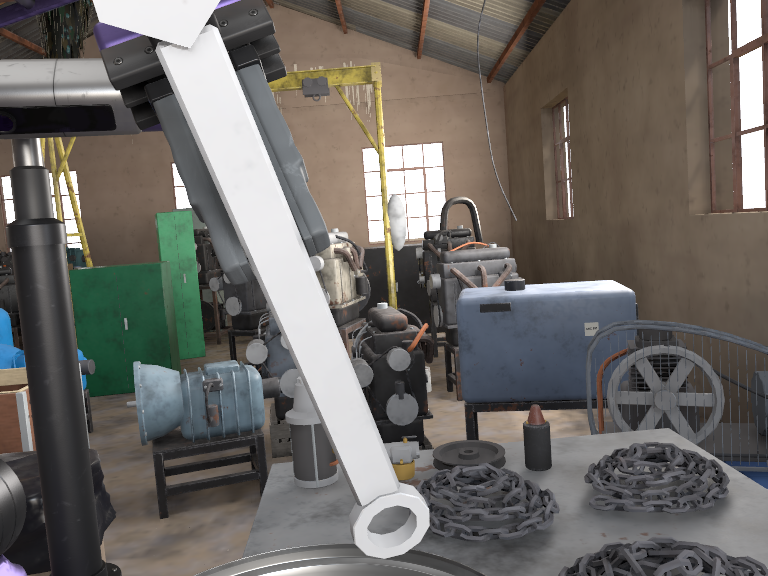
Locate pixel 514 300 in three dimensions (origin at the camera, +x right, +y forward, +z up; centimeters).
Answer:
(59.4, 308.1, -5.7)

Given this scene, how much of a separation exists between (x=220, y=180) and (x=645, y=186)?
4827mm

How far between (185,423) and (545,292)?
1786mm

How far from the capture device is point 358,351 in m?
3.617

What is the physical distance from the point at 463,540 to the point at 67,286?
695 millimetres

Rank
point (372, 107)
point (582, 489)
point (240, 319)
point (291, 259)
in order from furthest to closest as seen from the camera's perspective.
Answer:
point (372, 107), point (240, 319), point (582, 489), point (291, 259)

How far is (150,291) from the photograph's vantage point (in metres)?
5.803

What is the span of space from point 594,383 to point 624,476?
1988 millimetres

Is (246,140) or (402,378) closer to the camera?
(246,140)

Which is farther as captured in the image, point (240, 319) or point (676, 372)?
point (240, 319)

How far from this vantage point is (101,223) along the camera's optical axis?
10.284 metres

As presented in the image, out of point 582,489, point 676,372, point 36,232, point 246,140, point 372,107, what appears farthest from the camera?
point 372,107

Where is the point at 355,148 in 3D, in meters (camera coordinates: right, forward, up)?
(-0.426, 10.119, 2.084)

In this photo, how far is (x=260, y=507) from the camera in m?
1.248

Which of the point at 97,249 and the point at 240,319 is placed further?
the point at 97,249

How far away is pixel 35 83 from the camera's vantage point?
638 mm

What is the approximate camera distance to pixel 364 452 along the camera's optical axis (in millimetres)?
335

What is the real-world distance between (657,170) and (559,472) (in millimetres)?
3630

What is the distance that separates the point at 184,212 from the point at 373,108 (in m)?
3.926

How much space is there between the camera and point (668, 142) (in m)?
4.232

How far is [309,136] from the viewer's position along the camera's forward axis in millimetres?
10114

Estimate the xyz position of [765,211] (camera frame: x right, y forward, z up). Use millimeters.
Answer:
(1893, 3361, 380)

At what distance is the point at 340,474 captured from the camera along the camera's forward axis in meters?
1.385
